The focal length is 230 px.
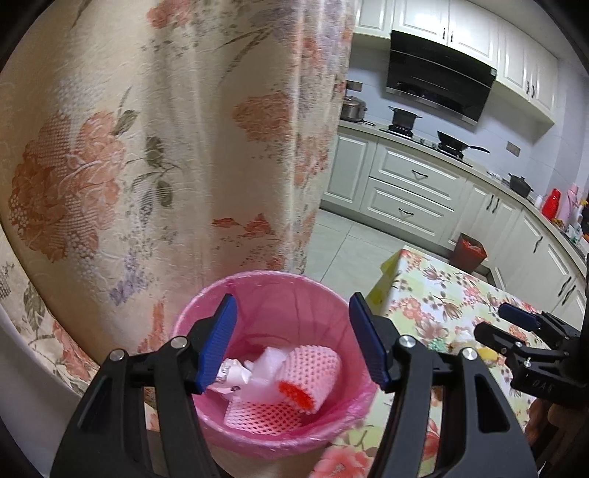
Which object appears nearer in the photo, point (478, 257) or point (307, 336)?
point (307, 336)

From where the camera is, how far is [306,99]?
1.106 feet

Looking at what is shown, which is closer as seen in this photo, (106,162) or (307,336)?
(106,162)

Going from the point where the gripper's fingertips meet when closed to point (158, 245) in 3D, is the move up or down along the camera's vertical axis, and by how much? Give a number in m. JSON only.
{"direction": "up", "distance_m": 0.031}

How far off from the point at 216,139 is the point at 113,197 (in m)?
0.140

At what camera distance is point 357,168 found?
1641mm

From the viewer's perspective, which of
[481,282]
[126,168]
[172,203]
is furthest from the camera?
[481,282]

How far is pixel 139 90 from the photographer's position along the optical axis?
11.6 cm

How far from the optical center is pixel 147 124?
143 millimetres

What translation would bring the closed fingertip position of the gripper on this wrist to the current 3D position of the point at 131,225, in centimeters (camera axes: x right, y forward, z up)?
(-13.3, 2.3, 4.8)

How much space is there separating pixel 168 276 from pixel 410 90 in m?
2.180

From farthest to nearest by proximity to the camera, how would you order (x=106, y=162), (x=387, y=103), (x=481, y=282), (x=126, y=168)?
(x=387, y=103) > (x=481, y=282) > (x=126, y=168) > (x=106, y=162)

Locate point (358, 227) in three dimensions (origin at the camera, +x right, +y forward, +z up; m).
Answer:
(0.538, 1.830, 0.126)

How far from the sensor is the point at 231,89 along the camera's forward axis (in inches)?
7.92

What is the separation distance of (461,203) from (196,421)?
1.882m

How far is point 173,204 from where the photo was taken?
0.211 meters

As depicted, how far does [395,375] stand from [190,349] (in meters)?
0.075

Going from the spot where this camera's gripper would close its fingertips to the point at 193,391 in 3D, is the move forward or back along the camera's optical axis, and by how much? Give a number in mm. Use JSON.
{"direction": "back", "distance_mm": 70}

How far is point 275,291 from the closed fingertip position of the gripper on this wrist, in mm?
214

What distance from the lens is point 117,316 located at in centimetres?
13.3

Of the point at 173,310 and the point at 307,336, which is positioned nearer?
the point at 173,310

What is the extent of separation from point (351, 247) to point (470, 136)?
1587 millimetres

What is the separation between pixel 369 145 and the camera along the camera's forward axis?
1.512 metres

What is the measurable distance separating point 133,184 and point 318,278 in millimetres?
1215

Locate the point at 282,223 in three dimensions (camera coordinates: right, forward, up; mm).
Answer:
(-16, 356, 29)

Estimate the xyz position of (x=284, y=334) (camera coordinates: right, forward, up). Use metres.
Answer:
(-0.017, 0.395, -0.171)

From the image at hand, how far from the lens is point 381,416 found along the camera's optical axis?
224 millimetres
